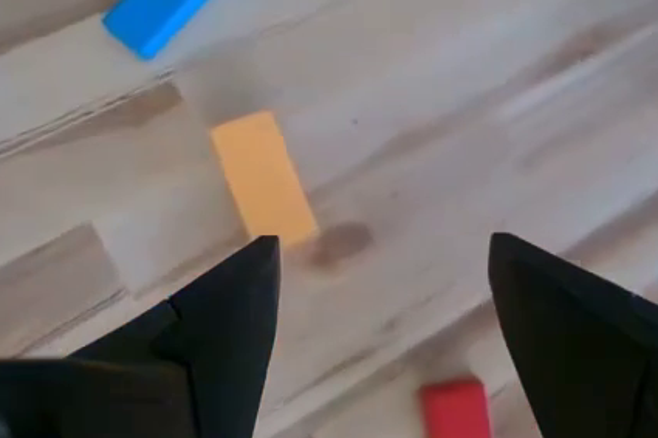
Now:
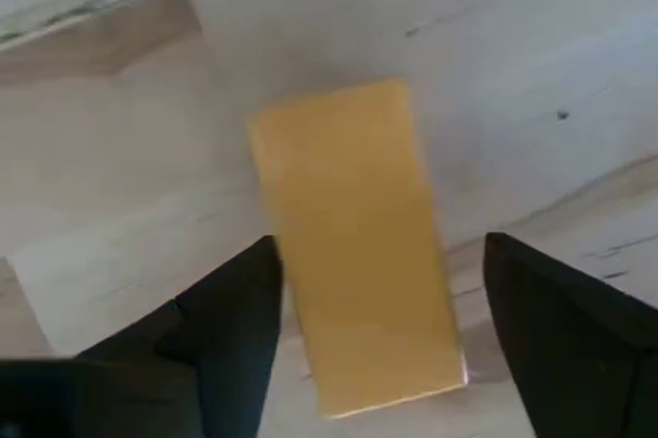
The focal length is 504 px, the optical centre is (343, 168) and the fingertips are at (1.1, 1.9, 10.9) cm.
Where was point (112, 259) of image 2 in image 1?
[143, 215]
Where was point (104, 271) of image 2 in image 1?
[140, 222]
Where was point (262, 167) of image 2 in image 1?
[219, 151]
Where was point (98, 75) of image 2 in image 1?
[132, 127]
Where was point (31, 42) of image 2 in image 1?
[98, 115]
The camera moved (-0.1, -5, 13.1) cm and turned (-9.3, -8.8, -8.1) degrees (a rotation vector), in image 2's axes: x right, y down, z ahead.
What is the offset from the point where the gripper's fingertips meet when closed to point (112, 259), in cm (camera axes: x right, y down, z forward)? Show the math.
Match in image 1: (143, 215)
Lens distortion: small
Corrected for the turn = (143, 215) rotated by (9.3, 8.8, 8.1) degrees = (229, 111)
Parallax in y = 111 − 259 = -148 px
Pixels from centre = 111 − 168 = -57 px
Depth = (focal length × move down − pixels from centre × move ahead) ÷ parallax = (504 × (-5) − (-57) × 13.1) ÷ (-148) = (-2520 − (-746.7)) ÷ (-148) = -1773.3 ÷ (-148) = 12.0 cm
Right of the camera = (x − centre x) × depth ÷ focal length = (112 − 343) × 12.0 ÷ 504 = -5.5 cm
Down from the camera = (y − centre y) × depth ÷ focal length = (259 − 168) × 12.0 ÷ 504 = 2.2 cm
From the fingertips = (right, down, depth) − fingertips = (-5.5, 2.2, 12.0) − (1.1, 1.9, 10.9) = (-6.6, 0.3, 1.1) cm
Is that point where the fingertips would close? no
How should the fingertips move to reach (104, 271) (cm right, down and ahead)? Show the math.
Match in image 1: (140, 222)
Lens distortion: small
Corrected for the turn = (140, 222) rotated by (9.3, 8.8, 8.1) degrees = (226, 117)
Parallax in y = 117 − 271 = -154 px
Pixels from centre = 117 − 168 = -51 px
Depth = (focal length × move down − pixels from centre × move ahead) ÷ parallax = (504 × (-5) − (-51) × 13.1) ÷ (-154) = (-2520 − (-668.1)) ÷ (-154) = -1851.9 ÷ (-154) = 12.0 cm
Right of the camera = (x − centre x) × depth ÷ focal length = (104 − 343) × 12.0 ÷ 504 = -5.7 cm
Down from the camera = (y − centre y) × depth ÷ focal length = (271 − 168) × 12.0 ÷ 504 = 2.5 cm
From the fingertips = (right, down, depth) − fingertips = (-5.7, 2.5, 12.0) − (1.1, 1.9, 10.9) = (-6.8, 0.6, 1.1) cm
Is that point where the fingertips would close? no
